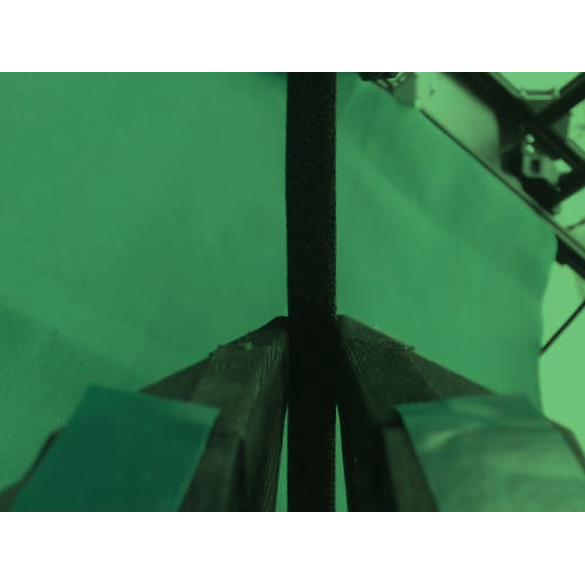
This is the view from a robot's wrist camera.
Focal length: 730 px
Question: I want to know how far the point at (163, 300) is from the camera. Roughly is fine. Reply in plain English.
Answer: From where the picture was taken, the point at (163, 300) is about 37 centimetres away.

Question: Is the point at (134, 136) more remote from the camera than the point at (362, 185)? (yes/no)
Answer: No.

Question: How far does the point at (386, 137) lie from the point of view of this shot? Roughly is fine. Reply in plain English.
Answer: Along the camera's viewing axis, the point at (386, 137) is 59 centimetres out.

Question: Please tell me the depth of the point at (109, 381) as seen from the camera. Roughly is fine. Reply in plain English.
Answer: In camera coordinates, the point at (109, 381) has a depth of 33 centimetres.

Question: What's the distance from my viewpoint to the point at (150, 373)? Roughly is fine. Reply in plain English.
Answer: Looking through the camera, the point at (150, 373) is about 35 centimetres away.

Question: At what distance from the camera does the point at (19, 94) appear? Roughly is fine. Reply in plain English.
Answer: In this image, the depth of the point at (19, 94) is roughly 38 centimetres.

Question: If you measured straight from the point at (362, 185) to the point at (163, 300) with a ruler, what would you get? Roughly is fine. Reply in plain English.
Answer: Going straight from the point at (362, 185) to the point at (163, 300) covers 22 centimetres.

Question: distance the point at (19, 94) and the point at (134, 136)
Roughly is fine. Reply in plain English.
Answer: The vector from the point at (19, 94) to the point at (134, 136) has a length of 7 centimetres.

